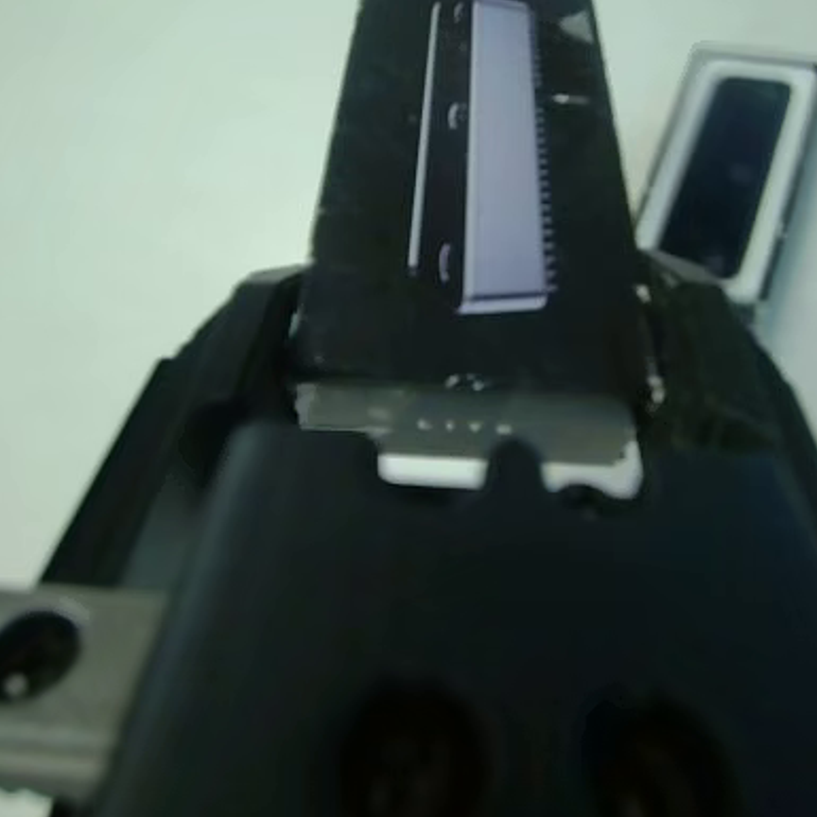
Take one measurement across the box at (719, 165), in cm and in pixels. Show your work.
Actual span ≈ 5.2 cm
Opposite edges: (658, 148), (795, 188)
Span in pixels = √((795 − 658)² + (188 − 148)²) = 143 px
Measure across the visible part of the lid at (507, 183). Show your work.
Actual span ≈ 5.3 cm
Opposite edges: (328, 169), (626, 193)
Span in pixels = √((626 − 328)² + (193 − 169)²) = 299 px
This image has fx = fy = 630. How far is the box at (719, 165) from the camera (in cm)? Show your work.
Depth = focal length × actual span ÷ span in pixels = 630 × 5.2 ÷ 143 = 22.9 cm
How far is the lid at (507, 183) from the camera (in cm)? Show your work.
Depth = focal length × actual span ÷ span in pixels = 630 × 5.3 ÷ 299 = 11.2 cm
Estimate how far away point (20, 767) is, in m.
0.044
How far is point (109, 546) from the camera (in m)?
0.063
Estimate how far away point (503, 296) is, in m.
0.098
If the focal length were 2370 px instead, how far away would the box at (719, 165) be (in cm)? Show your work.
Depth = focal length × actual span ÷ span in pixels = 2370 × 5.2 ÷ 143 = 86.2 cm
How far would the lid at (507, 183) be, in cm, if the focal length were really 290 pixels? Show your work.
Depth = focal length × actual span ÷ span in pixels = 290 × 5.3 ÷ 299 = 5.1 cm
